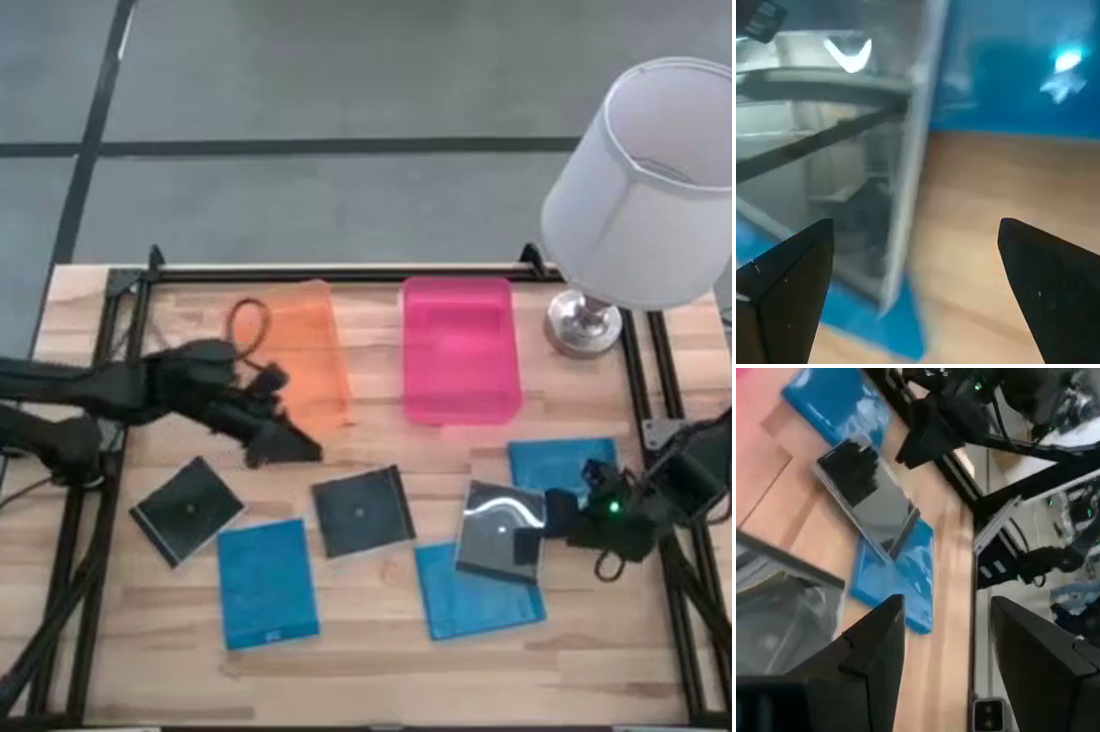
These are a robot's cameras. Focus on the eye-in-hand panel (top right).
**Do we move right or left to line up with the grey case at pixel column 845, row 172? Format: JSON**
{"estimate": "left"}

**Would the hand remain short of the grey case at pixel column 845, row 172 following a 100 mm forward move along its axis? Format: JSON**
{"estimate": false}

